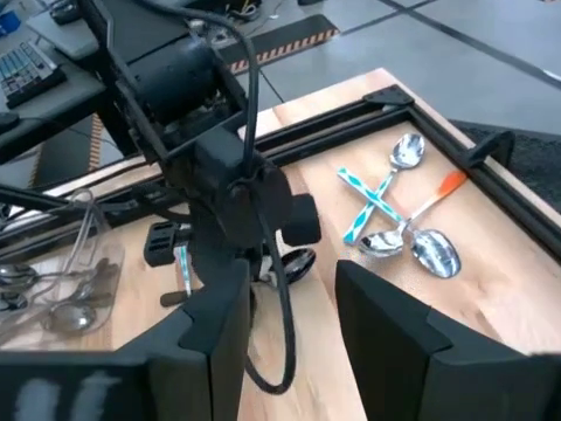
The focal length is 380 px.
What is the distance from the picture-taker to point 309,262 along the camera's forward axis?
0.44 metres

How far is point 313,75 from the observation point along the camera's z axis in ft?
8.72

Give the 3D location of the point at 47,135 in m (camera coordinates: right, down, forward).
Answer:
(-0.553, -0.179, 0.861)

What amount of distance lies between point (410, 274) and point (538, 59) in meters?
2.38

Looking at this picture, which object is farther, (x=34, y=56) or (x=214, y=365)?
(x=34, y=56)

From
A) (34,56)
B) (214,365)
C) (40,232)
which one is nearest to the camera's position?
(214,365)

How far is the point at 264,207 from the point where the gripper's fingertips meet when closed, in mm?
164

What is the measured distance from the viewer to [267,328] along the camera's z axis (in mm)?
418

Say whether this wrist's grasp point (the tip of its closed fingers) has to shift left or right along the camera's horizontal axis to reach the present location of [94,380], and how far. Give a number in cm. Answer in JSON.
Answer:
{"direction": "left", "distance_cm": 2.1}

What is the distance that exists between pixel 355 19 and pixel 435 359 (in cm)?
356.1

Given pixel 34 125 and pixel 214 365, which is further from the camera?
pixel 34 125

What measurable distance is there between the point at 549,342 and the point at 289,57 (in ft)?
9.53

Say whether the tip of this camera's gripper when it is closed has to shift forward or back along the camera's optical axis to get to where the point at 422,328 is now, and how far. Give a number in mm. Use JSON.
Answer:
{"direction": "back", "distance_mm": 42}

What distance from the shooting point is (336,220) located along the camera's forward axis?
1.657ft

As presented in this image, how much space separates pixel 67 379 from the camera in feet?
0.11

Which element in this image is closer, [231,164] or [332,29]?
[231,164]

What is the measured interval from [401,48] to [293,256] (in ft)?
8.61

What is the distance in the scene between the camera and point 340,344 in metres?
0.39

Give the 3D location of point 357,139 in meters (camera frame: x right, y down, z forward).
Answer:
(0.122, -0.113, 0.614)

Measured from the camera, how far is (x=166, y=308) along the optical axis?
46.4 cm

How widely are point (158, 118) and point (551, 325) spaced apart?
15.34 inches

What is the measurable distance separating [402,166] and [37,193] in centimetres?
52.5

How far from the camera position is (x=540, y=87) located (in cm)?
201.8

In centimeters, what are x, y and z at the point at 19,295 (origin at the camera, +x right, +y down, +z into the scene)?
(-37.4, 12.1, 51.5)

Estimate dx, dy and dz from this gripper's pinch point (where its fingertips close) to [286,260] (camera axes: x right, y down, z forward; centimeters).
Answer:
(0.2, 3.8, 32.8)

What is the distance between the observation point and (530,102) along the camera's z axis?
1.95m

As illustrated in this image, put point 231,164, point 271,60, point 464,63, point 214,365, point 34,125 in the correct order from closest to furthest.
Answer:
point 214,365 → point 231,164 → point 34,125 → point 464,63 → point 271,60
